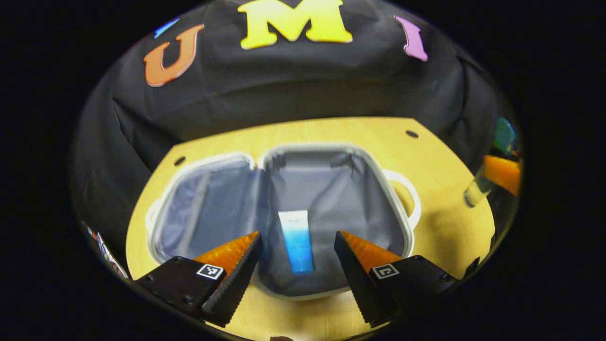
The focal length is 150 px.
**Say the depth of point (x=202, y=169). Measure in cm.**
26.3

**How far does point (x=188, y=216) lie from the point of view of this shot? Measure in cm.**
20.1

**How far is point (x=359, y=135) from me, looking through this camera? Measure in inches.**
16.0

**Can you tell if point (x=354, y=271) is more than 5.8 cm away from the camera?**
yes

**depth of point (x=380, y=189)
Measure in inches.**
8.1

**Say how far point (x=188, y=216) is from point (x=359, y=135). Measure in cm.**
47.4

